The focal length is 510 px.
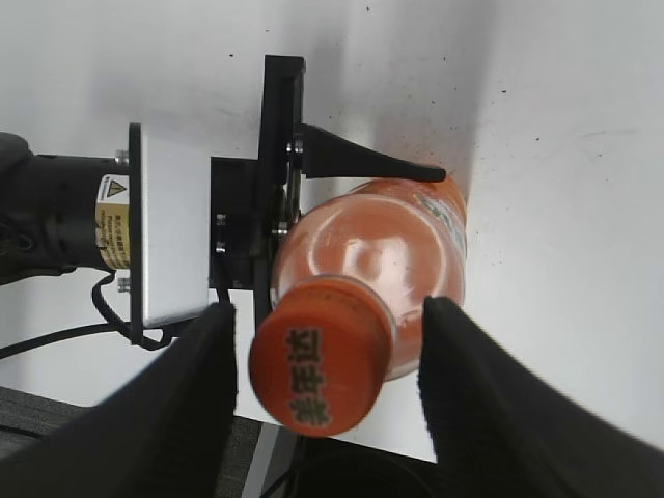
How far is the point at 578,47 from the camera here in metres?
0.288

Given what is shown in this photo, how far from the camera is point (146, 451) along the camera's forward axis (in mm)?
65

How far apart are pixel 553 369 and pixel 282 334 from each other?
273 mm

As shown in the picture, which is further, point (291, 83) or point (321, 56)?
point (321, 56)

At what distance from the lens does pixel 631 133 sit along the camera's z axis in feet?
0.948

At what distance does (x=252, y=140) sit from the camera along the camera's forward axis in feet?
1.149

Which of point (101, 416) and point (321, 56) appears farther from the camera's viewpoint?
point (321, 56)

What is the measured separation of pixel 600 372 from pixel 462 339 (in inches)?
10.60

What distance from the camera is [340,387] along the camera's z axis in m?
0.102

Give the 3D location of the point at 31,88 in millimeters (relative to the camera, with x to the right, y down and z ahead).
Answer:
(-228, -107, 387)

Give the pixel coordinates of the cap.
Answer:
(327, 357)

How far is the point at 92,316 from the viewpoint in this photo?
40.7 cm

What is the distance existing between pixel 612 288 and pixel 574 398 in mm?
75

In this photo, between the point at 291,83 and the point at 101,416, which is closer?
the point at 101,416

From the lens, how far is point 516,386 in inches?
3.20

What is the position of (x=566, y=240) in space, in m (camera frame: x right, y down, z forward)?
(0.140, 0.006, 0.308)

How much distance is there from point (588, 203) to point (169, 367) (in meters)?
0.281

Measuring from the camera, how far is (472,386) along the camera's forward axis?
8.4cm
